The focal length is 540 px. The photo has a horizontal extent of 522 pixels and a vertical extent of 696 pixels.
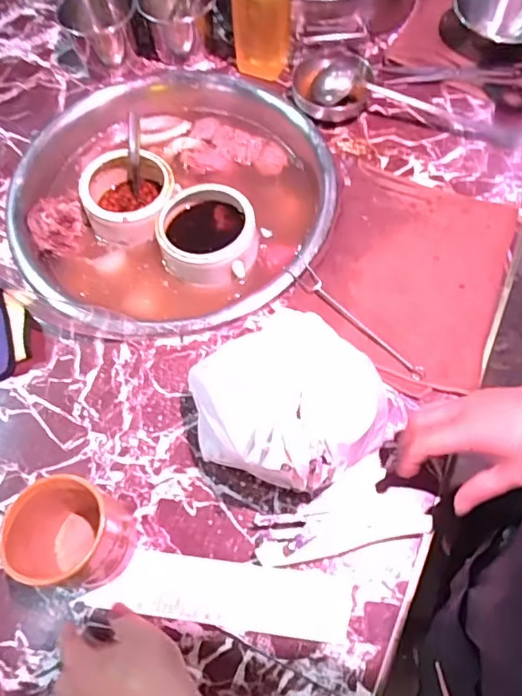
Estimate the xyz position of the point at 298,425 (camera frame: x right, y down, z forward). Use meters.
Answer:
(0.031, 0.064, 0.442)

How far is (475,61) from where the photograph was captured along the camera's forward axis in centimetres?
78.4

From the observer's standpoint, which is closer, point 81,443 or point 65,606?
point 65,606

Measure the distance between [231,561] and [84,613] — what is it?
149mm

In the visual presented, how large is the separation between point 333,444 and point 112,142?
59.5 centimetres

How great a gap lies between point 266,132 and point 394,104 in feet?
0.620

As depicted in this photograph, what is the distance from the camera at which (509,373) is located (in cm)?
142.7

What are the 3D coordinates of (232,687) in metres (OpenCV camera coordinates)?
(-0.026, 0.308, 0.492)

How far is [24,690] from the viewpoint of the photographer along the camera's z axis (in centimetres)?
49.5

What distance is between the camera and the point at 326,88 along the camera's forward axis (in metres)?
0.744

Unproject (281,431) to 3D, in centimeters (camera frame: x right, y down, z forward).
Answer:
(1.7, 6.8, 43.9)

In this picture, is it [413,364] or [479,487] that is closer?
[479,487]

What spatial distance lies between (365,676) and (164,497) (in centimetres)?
25.2

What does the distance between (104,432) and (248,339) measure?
8.56 inches

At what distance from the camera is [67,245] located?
0.737m

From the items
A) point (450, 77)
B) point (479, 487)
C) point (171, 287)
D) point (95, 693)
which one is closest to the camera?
point (95, 693)

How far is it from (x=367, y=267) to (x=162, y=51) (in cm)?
50.2

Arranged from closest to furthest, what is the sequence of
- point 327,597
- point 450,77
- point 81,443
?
point 327,597
point 81,443
point 450,77

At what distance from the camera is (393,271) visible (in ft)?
2.140

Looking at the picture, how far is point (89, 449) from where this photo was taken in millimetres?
588

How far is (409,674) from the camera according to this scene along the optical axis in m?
1.030

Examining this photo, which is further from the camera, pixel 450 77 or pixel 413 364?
pixel 450 77

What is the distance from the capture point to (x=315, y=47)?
2.602ft
